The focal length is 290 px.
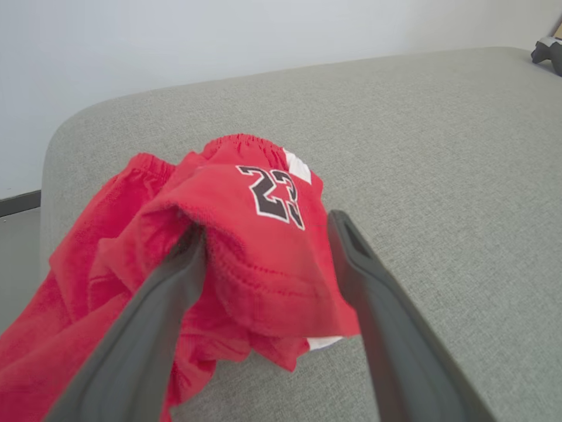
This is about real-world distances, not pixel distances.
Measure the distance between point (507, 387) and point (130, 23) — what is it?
26.88 inches

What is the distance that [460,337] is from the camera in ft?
0.59

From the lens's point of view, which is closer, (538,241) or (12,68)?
(538,241)

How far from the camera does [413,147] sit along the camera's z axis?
32.1 cm

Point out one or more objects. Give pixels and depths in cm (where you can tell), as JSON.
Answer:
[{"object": "red shorts", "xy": [253, 274]}, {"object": "seat", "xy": [464, 176], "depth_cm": 29.9}]

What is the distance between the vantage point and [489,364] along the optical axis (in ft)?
0.55

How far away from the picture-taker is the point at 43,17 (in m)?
0.45

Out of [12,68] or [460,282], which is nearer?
[460,282]

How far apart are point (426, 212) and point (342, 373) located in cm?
16.3

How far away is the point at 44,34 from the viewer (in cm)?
46.4

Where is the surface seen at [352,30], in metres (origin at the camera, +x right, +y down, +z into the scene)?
(0.169, -0.424, 0.730)

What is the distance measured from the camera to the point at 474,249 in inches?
9.35

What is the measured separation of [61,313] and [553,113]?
579 mm

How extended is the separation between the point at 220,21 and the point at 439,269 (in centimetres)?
59.8

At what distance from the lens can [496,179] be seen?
0.988ft

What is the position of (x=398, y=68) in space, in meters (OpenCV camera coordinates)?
(0.170, -0.204, 0.450)

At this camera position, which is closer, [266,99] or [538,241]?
[538,241]

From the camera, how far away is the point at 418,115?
1.204 feet
